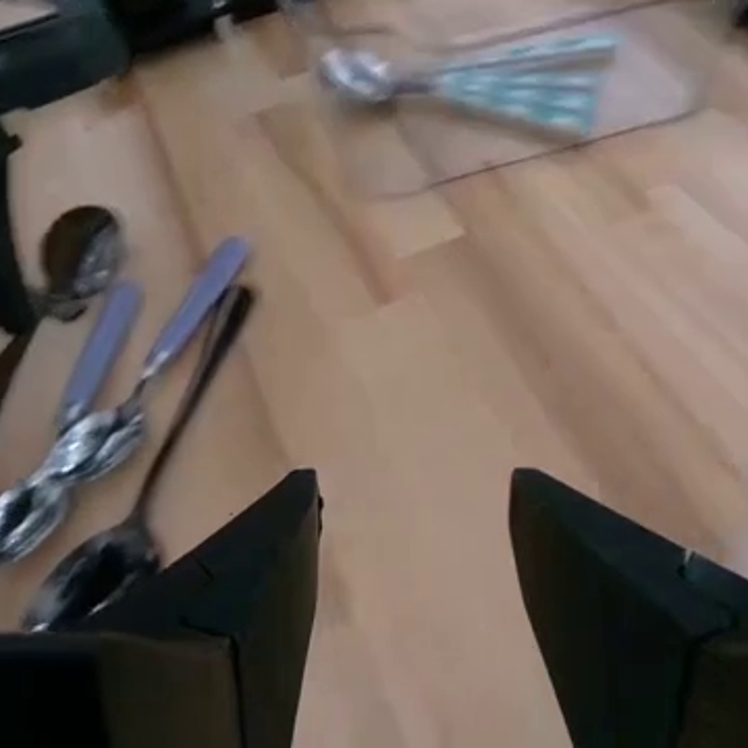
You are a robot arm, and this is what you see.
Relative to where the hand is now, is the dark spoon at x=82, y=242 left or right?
Left
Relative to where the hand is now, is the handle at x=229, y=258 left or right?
Left
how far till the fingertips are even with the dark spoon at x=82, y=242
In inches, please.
11 inches
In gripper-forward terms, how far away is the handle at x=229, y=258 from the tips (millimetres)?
278 millimetres
